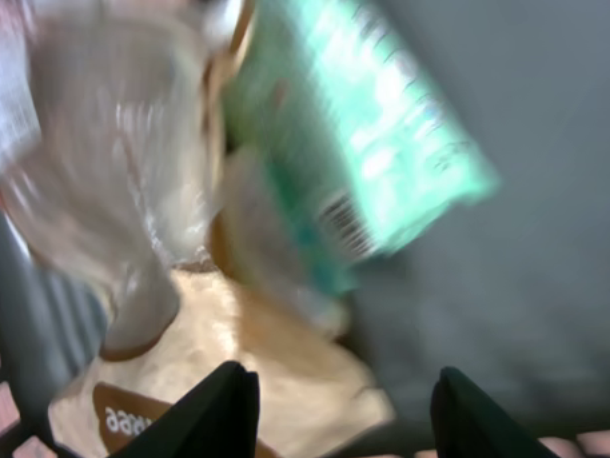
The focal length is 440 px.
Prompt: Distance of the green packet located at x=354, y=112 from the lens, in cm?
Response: 16.4 cm

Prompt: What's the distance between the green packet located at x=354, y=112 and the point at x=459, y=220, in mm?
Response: 69 mm

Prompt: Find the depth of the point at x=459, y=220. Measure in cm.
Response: 18.9 cm

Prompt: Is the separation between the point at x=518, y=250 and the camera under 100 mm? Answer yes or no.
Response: no

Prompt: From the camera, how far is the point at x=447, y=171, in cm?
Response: 16.6 cm

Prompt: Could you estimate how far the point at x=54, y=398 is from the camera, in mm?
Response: 219 mm

